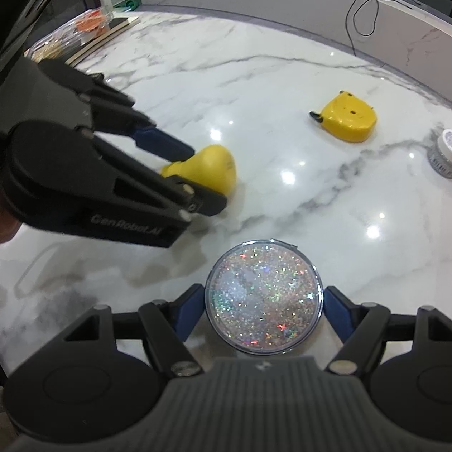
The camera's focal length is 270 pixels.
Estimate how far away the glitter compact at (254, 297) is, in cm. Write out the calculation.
Real size ≈ 6.1 cm
Edge pixels: (205, 300), (322, 294)
Apparent size = √((322 − 205)² + (300 − 294)²) = 117 px
Distance from the camera = focal length × real size ÷ apparent size = 270 × 6.1 ÷ 117 = 14.1 cm
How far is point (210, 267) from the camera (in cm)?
19.0
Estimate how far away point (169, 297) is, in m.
0.180
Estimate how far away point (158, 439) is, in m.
0.033
